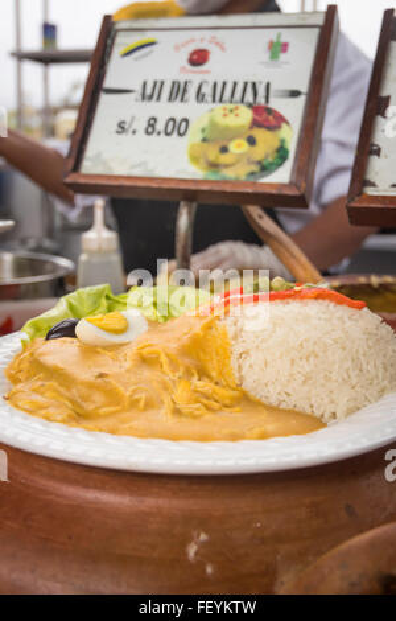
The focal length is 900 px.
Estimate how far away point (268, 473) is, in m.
0.494
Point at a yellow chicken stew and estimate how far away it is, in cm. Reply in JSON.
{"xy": [149, 387], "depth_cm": 56.1}
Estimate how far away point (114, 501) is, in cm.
49.2
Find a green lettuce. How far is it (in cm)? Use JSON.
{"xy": [110, 303], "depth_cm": 69.5}
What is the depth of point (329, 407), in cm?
56.5
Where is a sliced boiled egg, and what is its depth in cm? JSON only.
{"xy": [111, 328], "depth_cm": 59.1}
